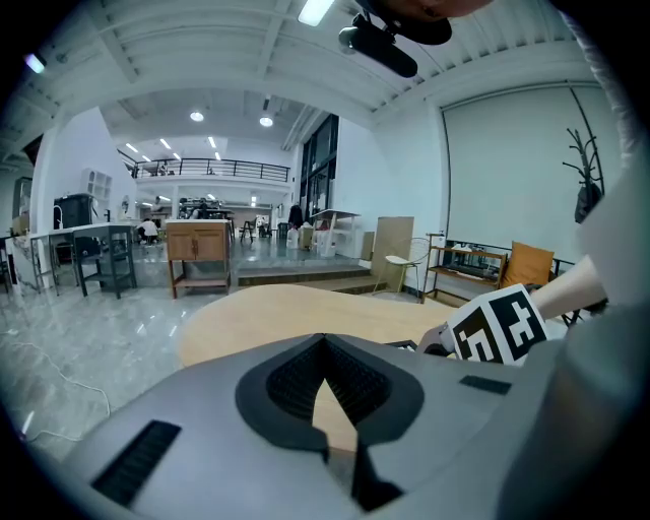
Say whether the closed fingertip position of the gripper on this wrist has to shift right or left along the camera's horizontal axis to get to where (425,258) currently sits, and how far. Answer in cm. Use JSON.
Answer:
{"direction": "right", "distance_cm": 122.3}

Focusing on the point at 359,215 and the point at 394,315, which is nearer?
the point at 394,315

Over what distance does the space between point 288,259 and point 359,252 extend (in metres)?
1.182

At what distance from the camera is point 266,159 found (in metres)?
4.851

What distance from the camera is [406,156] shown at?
1.753 m

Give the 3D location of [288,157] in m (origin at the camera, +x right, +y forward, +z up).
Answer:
(-1.266, 5.147, 3.790)

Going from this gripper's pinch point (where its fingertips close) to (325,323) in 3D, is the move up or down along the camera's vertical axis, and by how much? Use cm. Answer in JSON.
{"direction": "down", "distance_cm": 12.0}

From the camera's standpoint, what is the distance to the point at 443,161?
1.373 m

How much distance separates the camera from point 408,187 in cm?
180.1

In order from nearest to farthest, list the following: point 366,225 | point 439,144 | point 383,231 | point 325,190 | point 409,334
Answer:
point 409,334 → point 439,144 → point 383,231 → point 366,225 → point 325,190

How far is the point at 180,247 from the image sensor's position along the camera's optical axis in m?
1.119

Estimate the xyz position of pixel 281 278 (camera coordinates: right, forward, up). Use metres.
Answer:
(-0.447, 1.650, -0.226)

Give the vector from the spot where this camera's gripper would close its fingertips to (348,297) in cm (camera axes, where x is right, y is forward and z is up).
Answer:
(9.4, 47.3, -9.8)

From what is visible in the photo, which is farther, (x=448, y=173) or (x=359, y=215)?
(x=359, y=215)

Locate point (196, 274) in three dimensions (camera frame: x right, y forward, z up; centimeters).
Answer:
(-144.9, 148.1, -19.0)

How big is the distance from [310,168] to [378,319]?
18.765ft

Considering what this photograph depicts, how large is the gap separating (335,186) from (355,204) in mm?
961

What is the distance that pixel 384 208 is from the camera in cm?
220.7

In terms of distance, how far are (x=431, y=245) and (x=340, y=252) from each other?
174.7 centimetres

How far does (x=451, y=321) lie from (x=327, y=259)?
2.227 metres

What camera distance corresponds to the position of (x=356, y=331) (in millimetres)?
356

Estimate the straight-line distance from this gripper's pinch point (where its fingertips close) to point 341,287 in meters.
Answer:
1.587

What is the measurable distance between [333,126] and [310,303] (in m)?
5.331

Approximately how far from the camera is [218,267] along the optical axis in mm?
1598

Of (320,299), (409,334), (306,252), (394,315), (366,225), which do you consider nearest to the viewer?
(409,334)

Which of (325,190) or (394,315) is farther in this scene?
(325,190)

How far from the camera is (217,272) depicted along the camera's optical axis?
1.598 m
